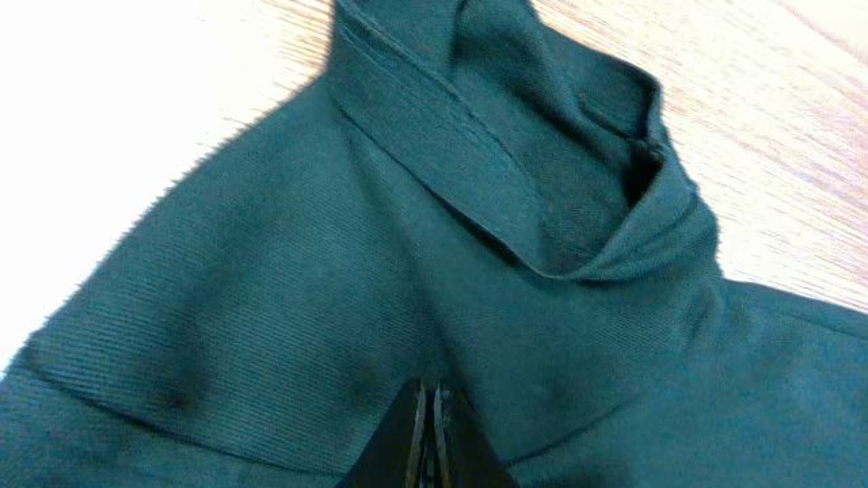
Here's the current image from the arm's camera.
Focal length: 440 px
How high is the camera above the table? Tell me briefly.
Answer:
The camera is at 11.4 cm.
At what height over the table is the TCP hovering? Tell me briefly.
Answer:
The drop is 2.0 cm.
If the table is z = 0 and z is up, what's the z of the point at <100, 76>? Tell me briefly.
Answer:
It's 0.0 cm up.
